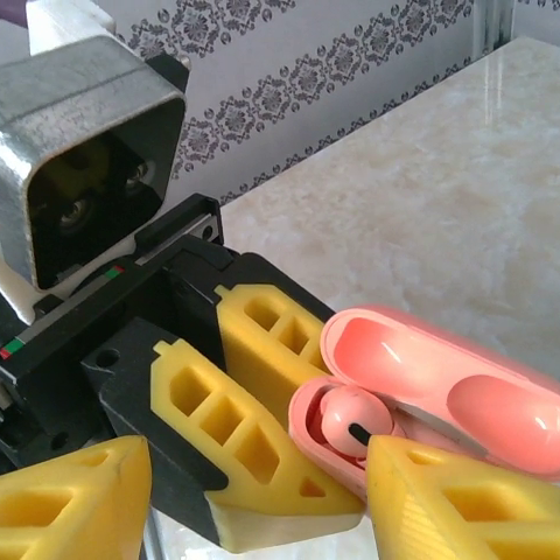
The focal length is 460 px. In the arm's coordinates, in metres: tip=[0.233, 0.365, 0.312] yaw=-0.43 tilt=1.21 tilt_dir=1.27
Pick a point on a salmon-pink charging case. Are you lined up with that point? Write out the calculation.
Salmon-pink charging case: at (456, 397)
Going straight down, the gripper lands at: (282, 484)
Error right in the image ~ 0.042 m
Error up in the image ~ 0.012 m
Image right, in the arm's axes = (cos(yaw), sin(yaw)) = (cos(-0.43), sin(-0.43)) = (0.909, -0.417)
Image up, in the arm's axes = (-sin(yaw), cos(yaw)) = (0.417, 0.909)
Move = error right * image right + error up * image up = 0.042 * (0.909, -0.417) + 0.012 * (0.417, 0.909) = (0.043, -0.007) m
Goal = tip + move = (0.233, 0.365) + (0.043, -0.007) = (0.276, 0.358) m
Length of the move = sqrt(0.043**2 + (-0.007)**2) = 0.044 m
Lined up (within 0.02 m)? 0.044 >= 0.02, so no
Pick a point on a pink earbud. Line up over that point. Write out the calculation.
Pink earbud: at (355, 414)
Going straight down, the gripper lands at: (282, 484)
Error right in the image ~ 0.020 m
Error up in the image ~ 0.010 m
Image right, in the arm's axes = (cos(yaw), sin(yaw)) = (cos(-0.43), sin(-0.43)) = (0.909, -0.417)
Image up, in the arm's axes = (-sin(yaw), cos(yaw)) = (0.417, 0.909)
Move = error right * image right + error up * image up = 0.020 * (0.909, -0.417) + 0.010 * (0.417, 0.909) = (0.022, 0.001) m
Goal = tip + move = (0.233, 0.365) + (0.022, 0.001) = (0.255, 0.366) m
Length of the move = sqrt(0.022**2 + 0.001**2) = 0.022 m
Lined up already (within 0.02 m)? 0.022 >= 0.02, so no
